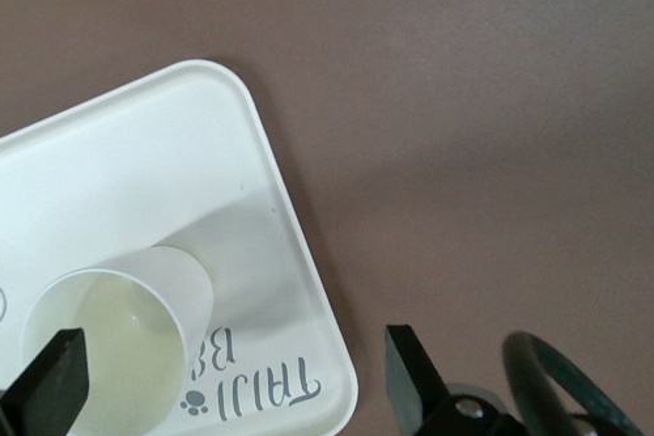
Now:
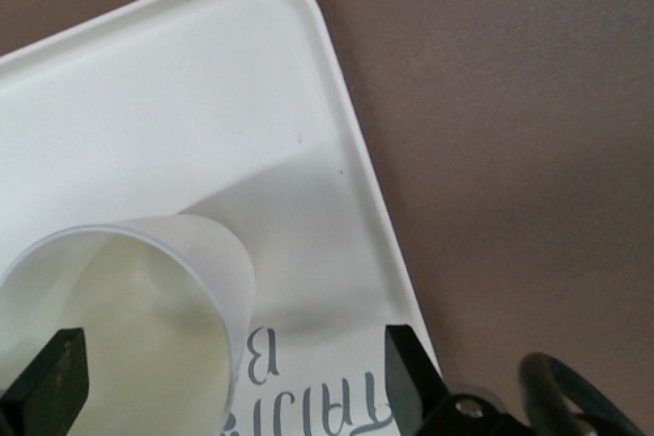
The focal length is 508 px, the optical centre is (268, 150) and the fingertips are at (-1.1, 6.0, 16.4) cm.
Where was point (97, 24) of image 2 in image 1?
[85, 107]
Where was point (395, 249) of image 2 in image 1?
[313, 267]
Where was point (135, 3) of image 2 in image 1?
[114, 91]
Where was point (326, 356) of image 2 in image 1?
[269, 347]
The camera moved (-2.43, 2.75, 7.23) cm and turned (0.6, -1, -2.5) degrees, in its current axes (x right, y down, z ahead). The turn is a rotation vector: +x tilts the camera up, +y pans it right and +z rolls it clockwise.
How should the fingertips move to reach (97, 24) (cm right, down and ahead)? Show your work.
In image 1: (85, 107)
Lens distortion: small
With the camera's turn undone = (85, 107) rotated by (-0.6, 1, 2.5) degrees = (97, 105)
Shift in y = 105 - 24 = 81 px
Pixels from centre = 105 - 150 = -45 px
Depth = (focal length * move down - pixels from centre * move ahead) / shift = (508 * 2.75 - (-45) * 7.23) / 81 = (1397 - (-325.35)) / 81 = 1722.35 / 81 = 21.3 cm
Right of the camera = (x - centre x) * depth / focal length = (97 - 268) * 21.3 / 508 = -7.2 cm
Down from the camera = (y - centre y) * depth / focal length = (24 - 150) * 21.3 / 508 = -5.3 cm
Offset = (right, down, depth) - fingertips = (-7.2, -5.3, 21.3) - (-1.1, 6.0, 16.4) = (-6.1, -11.3, 4.9) cm
If I closed now, would that point be between the fingertips? no
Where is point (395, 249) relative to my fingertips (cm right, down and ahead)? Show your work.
In image 1: (313, 267)
Lens distortion: small
With the camera's turn undone = (313, 267) rotated by (-0.6, 1, 2.5) degrees = (317, 275)
Shift in x = 317 - 395 = -78 px
Pixels from centre = 317 - 268 = 49 px
Depth = (focal length * move right - pixels from centre * move ahead) / shift = (508 * (-2.43) - 49 * 7.23) / (-78) = (-1234.44 - 354.27) / (-78) = -1588.71 / (-78) = 20.4 cm
Right of the camera = (x - centre x) * depth / focal length = (395 - 268) * 20.4 / 508 = 5.1 cm
Down from the camera = (y - centre y) * depth / focal length = (249 - 150) * 20.4 / 508 = 4.0 cm
Offset = (right, down, depth) - fingertips = (5.1, 4.0, 20.4) - (-1.1, 6.0, 16.4) = (6.2, -2.0, 4.0) cm
If I closed now, would that point be between the fingertips? no
